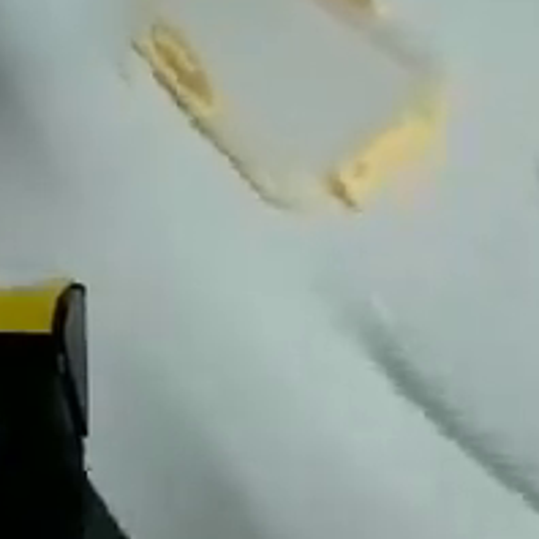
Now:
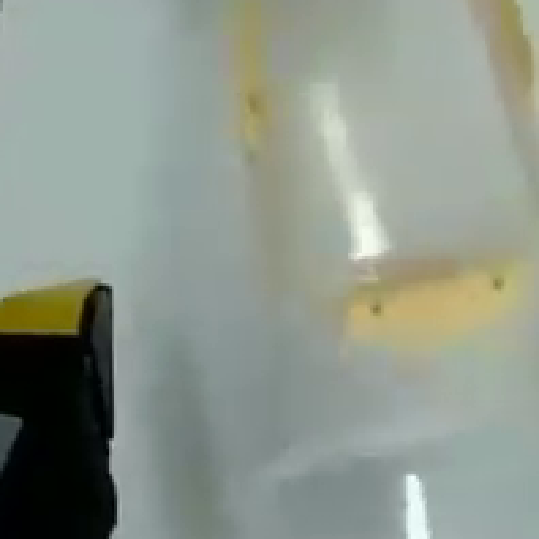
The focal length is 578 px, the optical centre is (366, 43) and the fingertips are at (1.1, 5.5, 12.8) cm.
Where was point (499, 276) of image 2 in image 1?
[426, 108]
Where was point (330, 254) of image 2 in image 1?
[297, 160]
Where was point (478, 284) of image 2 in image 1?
[415, 120]
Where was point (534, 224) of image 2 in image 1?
[424, 81]
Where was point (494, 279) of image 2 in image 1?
[423, 112]
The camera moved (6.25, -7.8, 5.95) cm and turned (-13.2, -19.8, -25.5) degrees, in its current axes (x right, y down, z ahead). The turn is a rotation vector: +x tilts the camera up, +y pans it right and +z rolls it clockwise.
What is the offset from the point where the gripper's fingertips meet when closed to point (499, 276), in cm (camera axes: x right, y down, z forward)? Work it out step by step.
Match in image 1: (426, 108)
Lens distortion: too large to triangulate
Depth by eye: about 18.9 cm
Right of the camera: about 4.7 cm
Down from the camera: about 8.2 cm
Offset = (right, down, depth) - fingertips = (4.7, 8.2, 18.9) - (1.1, 5.5, 12.8) = (3.6, 2.7, 6.1) cm
Would the fingertips close on that exact spot? no
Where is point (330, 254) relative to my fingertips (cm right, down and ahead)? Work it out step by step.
Match in image 1: (297, 160)
Lens distortion: small
Corrected for the turn = (297, 160) rotated by (13.2, 19.8, 25.5) degrees = (479, 32)
Parallax in y = 32 - 254 = -222 px
Pixels from centre = 32 - 43 = -11 px
Depth = (focal length * move down - pixels from centre * move ahead) / parallax = (578 * (-7.8) - (-11) * 5.95) / (-222) = (-4508.4 - (-65.45)) / (-222) = -4442.95 / (-222) = 20.0 cm
Right of the camera: about -1.3 cm
Down from the camera: about 7.7 cm
Offset = (right, down, depth) - fingertips = (-1.3, 7.7, 20.0) - (1.1, 5.5, 12.8) = (-2.4, 2.2, 7.2) cm
Would the fingertips close on that exact spot? no
